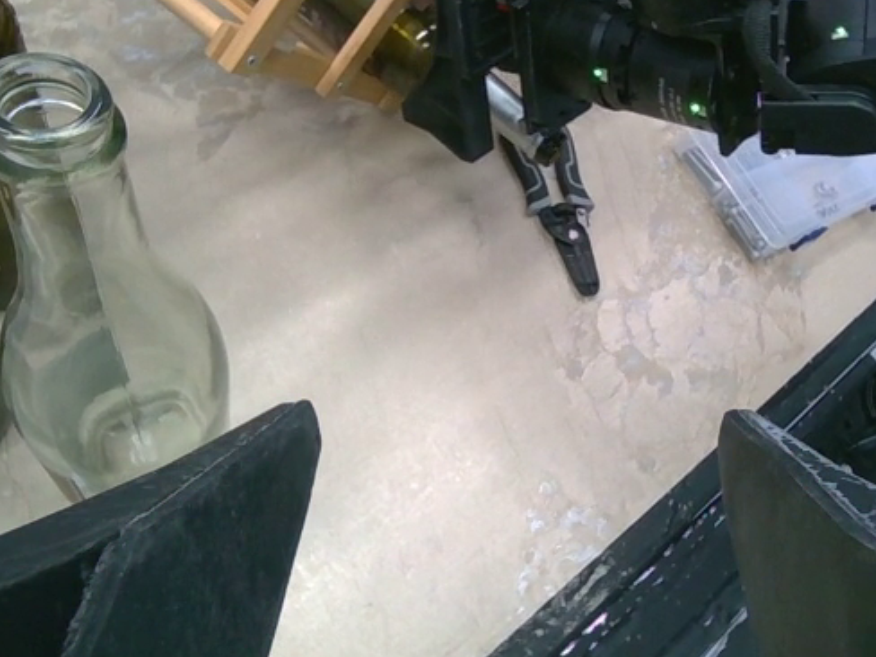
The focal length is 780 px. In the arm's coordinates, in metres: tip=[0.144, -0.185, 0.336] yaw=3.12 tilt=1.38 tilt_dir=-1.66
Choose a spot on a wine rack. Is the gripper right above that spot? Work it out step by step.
Wine rack: at (241, 15)
Spot straight below the gripper: (336, 631)
Offset right in the picture ≈ -0.099 m
Offset up in the picture ≈ 0.252 m
Picture right, in the arm's axes = (cos(yaw), sin(yaw)) = (cos(3.12), sin(3.12)) = (-1.000, 0.022)
Picture up, in the arm's axes = (-sin(yaw), cos(yaw)) = (-0.022, -1.000)
Move = offset right × picture right + offset up × picture up = -0.099 × (-1.000, 0.022) + 0.252 × (-0.022, -1.000) = (0.093, -0.254) m
Target = tip + move = (0.144, -0.185) + (0.093, -0.254) = (0.237, -0.439) m
Length of the move = √(0.093² + (-0.254)²) = 0.270 m
Lined up (within 0.02 m)? 0.270 ≥ 0.02, so no
